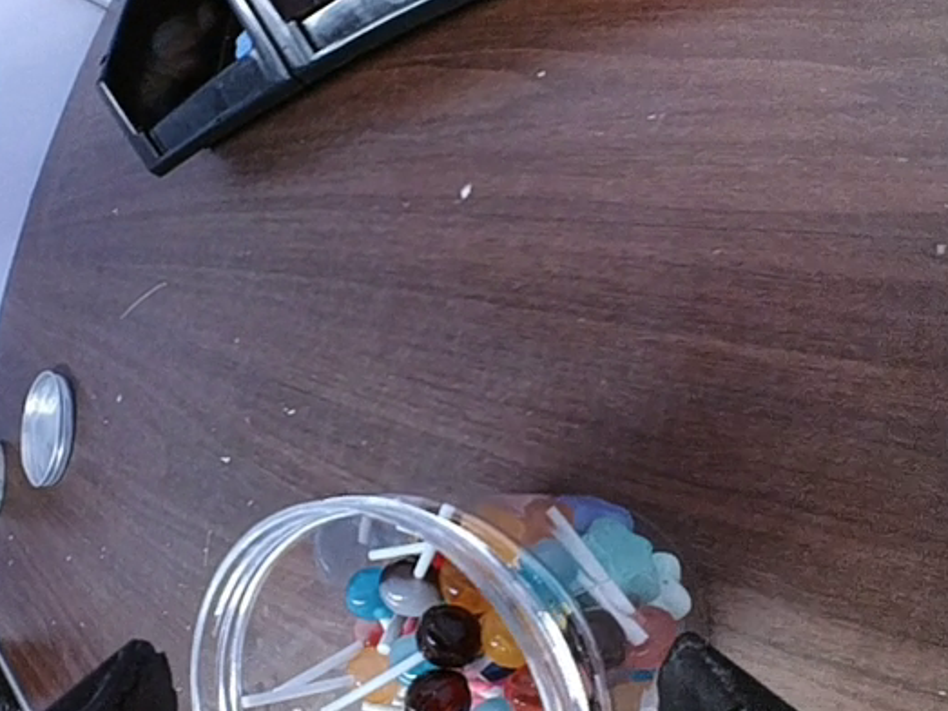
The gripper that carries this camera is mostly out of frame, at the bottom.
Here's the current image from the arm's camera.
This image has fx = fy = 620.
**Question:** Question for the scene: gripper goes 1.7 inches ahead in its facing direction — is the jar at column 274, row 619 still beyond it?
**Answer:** yes

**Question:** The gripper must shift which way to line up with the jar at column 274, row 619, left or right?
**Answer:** left

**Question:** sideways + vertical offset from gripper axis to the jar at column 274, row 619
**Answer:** 2.2 inches to the left, 4.2 inches down

